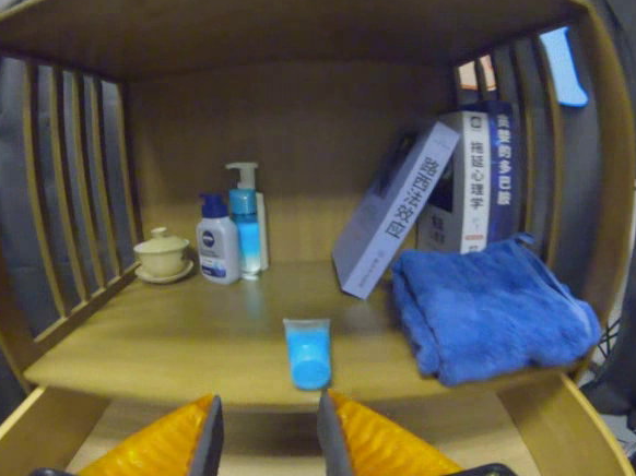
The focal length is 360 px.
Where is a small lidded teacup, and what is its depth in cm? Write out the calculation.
Location: (163, 254)
Endpoints: (136, 261), (190, 250)
Span in pixels = sqrt((190 - 136)**2 + (261 - 250)**2) = 55 px
Real span ~ 8.3 cm
Depth = focal length * real span / span in pixels = 360 * 8.3 / 55 = 54.3 cm
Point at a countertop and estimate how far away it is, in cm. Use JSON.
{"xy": [177, 347], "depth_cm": 34.1}
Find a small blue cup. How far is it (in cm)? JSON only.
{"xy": [308, 353], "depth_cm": 26.3}
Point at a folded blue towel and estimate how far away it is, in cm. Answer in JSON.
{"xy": [489, 314], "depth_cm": 24.3}
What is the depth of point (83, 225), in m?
0.432
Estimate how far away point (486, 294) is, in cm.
27.7
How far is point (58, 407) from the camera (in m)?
0.297
